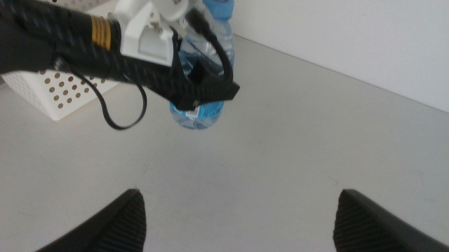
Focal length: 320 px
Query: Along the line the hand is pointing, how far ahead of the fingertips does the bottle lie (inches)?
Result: 10.2 inches.
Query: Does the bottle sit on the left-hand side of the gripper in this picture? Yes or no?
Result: Yes.
